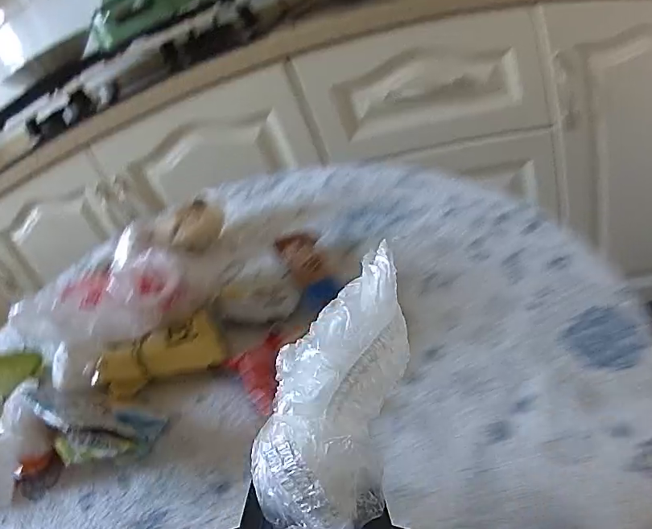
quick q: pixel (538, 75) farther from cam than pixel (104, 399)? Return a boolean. True
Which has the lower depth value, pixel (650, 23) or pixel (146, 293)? The nearer one is pixel (146, 293).
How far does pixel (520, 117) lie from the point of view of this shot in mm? Roughly 758 mm.
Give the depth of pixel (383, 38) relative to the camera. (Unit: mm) 707 mm or so.
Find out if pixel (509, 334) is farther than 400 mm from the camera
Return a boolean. False
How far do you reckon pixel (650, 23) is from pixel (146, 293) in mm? 846 mm
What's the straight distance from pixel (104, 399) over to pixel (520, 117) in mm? Around 748 mm, point to point.
